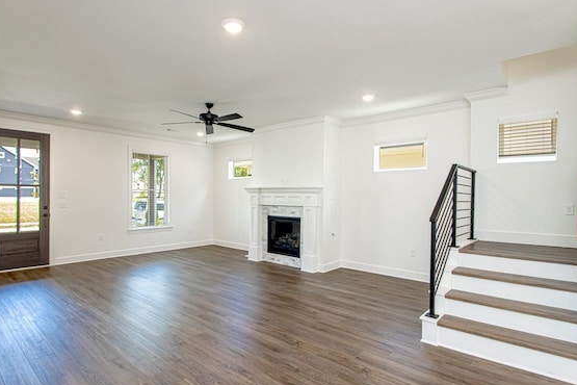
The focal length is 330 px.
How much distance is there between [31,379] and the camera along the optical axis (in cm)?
234

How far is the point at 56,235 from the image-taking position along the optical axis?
6.06 metres

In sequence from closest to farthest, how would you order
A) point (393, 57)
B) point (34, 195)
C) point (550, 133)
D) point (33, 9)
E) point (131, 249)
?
point (33, 9)
point (393, 57)
point (550, 133)
point (34, 195)
point (131, 249)

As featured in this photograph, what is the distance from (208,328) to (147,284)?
2050 millimetres

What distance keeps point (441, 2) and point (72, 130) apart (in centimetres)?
660

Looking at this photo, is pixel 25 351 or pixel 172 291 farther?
pixel 172 291

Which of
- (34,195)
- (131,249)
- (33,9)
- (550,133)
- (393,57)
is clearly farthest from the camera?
(131,249)

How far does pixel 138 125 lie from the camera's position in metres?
6.55

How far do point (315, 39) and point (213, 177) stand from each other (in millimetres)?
6509

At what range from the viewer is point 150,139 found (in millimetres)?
7515

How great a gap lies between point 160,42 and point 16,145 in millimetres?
4584

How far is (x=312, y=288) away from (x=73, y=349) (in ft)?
9.97

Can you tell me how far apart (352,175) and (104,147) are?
5149mm

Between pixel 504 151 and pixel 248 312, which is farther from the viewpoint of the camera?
pixel 504 151

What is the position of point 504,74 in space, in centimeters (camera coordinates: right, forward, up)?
(250, 398, 137)

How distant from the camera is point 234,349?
292cm

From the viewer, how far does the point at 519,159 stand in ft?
14.5

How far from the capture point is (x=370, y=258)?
5937mm

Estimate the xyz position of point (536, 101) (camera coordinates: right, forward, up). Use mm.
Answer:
(3062, 4259, 1124)

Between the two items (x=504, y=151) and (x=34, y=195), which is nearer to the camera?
(x=504, y=151)

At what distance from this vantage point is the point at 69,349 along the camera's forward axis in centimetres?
282

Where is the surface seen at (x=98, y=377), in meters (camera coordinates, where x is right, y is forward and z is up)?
(-1.44, 2.40, -1.40)

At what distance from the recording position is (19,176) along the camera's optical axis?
5.62 m
